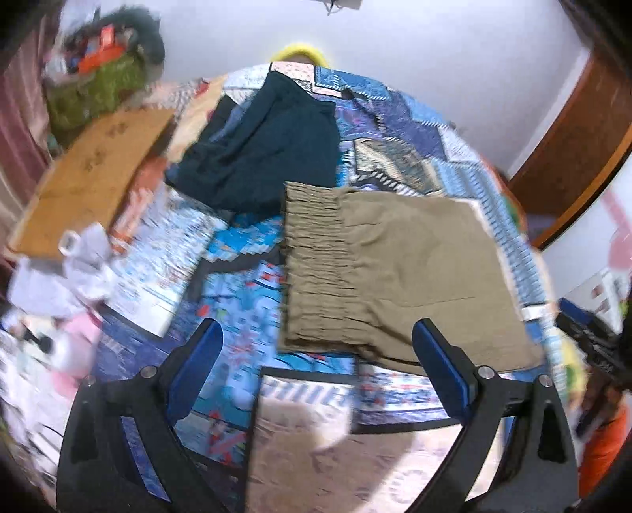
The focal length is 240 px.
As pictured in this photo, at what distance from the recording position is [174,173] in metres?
0.309

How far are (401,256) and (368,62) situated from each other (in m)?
1.462

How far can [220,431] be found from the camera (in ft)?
0.410

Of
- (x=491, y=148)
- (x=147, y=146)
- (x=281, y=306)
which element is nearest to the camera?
(x=281, y=306)

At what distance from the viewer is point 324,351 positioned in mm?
158

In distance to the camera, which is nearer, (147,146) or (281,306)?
(281,306)

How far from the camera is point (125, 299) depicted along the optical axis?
22.6 centimetres

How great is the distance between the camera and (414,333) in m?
0.101

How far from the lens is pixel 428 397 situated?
0.136m

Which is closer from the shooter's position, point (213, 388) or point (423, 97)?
point (213, 388)

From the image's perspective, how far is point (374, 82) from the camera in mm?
664

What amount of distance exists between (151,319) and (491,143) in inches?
94.54

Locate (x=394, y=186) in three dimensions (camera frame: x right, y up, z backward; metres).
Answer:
(0.127, 0.111, -0.370)

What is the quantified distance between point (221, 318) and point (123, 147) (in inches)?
20.25

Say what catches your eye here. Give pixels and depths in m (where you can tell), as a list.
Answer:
- green bag (94, 87)
- khaki pants (395, 272): 0.199 m
- wooden board (92, 185)
- dark navy garment (273, 157): 0.376 m
- patchwork bedspread (241, 284): 0.237 m

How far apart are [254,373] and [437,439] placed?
0.463ft

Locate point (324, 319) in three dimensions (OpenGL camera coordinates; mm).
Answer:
(5, -42, -156)

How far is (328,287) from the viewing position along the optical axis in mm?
175
